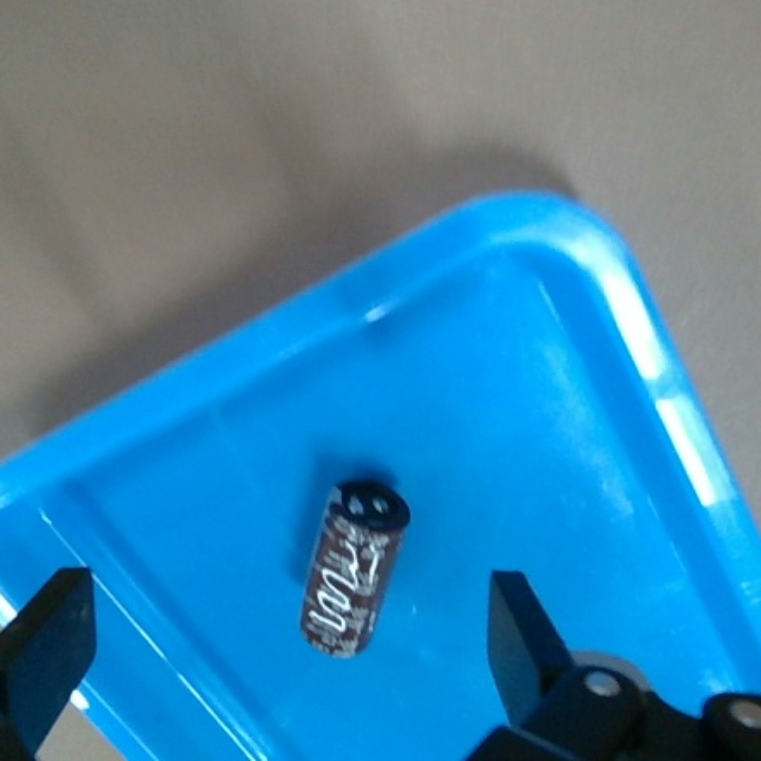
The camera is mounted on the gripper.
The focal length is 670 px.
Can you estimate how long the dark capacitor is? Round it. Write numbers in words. seven centimetres
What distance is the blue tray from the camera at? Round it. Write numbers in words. twenty-three centimetres
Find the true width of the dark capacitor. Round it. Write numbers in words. three centimetres
